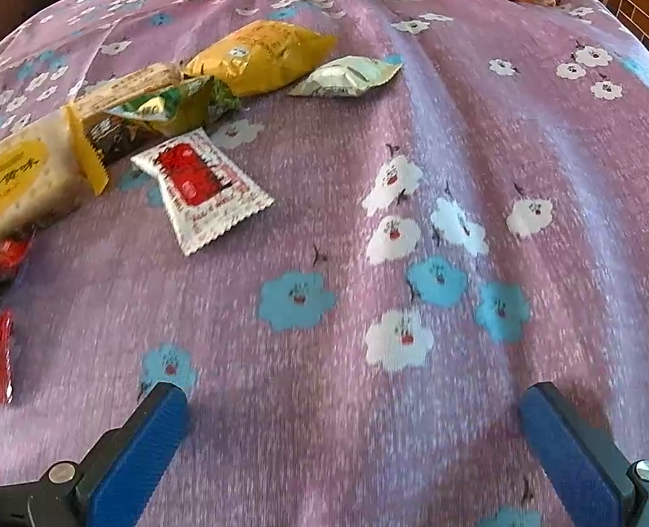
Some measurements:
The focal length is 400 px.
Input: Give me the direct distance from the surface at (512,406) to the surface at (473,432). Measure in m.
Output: 0.014 m
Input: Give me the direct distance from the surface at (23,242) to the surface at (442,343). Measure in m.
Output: 0.172 m
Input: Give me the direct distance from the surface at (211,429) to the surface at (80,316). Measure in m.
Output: 0.072 m
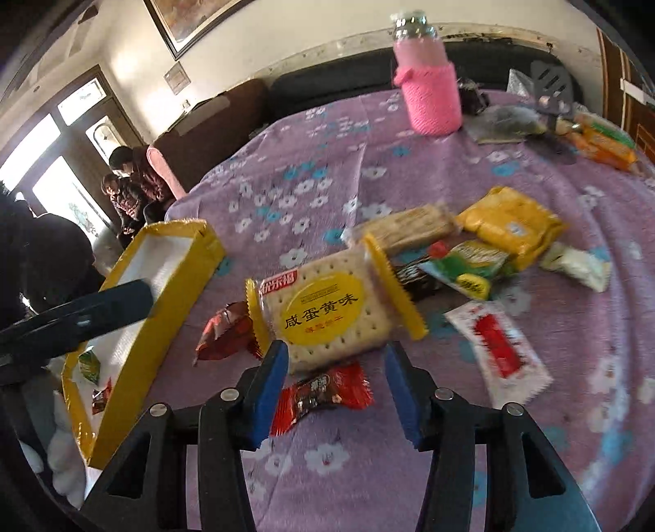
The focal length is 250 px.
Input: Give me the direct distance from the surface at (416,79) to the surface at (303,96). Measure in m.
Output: 1.343 m
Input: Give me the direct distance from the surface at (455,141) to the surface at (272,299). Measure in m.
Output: 0.288 m
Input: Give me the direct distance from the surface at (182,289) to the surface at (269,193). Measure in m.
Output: 0.164 m
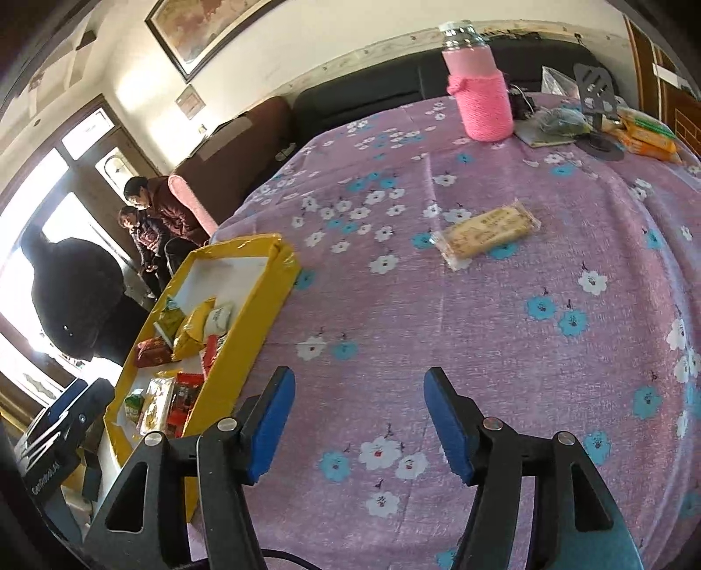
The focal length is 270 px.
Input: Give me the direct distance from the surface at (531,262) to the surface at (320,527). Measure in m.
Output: 0.243 m
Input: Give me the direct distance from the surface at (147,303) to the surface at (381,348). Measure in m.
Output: 3.227 m
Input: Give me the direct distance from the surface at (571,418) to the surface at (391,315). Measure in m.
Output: 0.149 m
